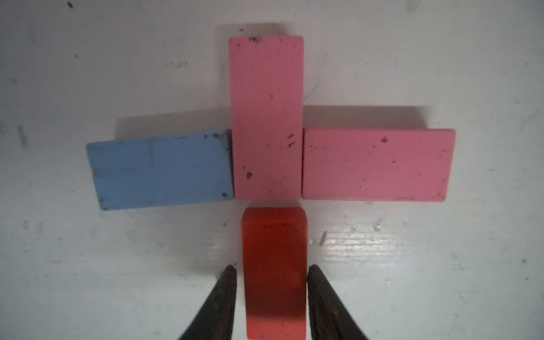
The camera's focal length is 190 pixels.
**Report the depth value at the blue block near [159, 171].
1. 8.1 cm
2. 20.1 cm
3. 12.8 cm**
1. 8.1 cm

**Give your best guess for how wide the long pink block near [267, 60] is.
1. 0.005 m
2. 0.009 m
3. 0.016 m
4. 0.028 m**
4. 0.028 m

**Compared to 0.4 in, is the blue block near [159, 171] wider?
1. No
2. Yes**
2. Yes

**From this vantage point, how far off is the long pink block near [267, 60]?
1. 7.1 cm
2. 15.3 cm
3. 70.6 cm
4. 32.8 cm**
1. 7.1 cm

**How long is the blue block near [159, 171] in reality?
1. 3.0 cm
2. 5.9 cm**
2. 5.9 cm

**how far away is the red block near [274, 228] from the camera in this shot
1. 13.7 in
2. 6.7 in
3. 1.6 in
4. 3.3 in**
4. 3.3 in

